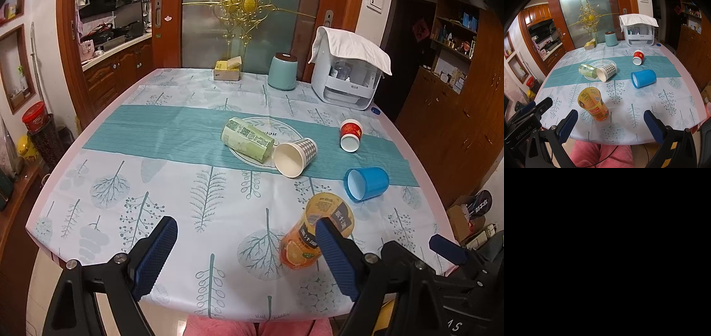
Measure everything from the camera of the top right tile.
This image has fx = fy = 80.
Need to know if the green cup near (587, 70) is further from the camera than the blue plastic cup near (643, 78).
yes
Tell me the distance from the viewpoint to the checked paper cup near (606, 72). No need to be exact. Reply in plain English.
About 45 centimetres.
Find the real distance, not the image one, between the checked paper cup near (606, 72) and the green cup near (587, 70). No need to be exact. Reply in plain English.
Around 14 centimetres.
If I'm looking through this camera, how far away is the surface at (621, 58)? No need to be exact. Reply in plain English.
I'd estimate 65 centimetres.
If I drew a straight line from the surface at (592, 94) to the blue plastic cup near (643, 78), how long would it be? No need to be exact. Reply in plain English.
approx 27 centimetres
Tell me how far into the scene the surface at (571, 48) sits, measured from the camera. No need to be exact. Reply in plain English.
Looks like 106 centimetres.
